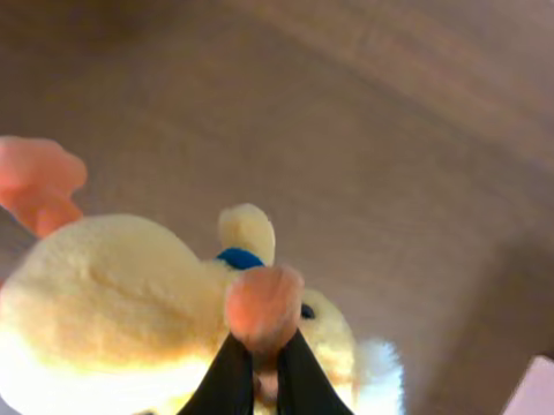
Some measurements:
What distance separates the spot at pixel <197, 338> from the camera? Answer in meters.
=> About 0.097 meters from the camera.
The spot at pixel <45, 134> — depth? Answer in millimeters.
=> Looks like 319 millimeters.
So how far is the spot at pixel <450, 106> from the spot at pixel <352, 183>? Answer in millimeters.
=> Straight line: 120 millimeters.
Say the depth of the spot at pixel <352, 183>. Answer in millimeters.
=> Around 343 millimeters.
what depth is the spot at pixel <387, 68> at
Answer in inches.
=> 13.8 inches from the camera.
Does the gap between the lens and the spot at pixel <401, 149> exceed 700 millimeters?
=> no
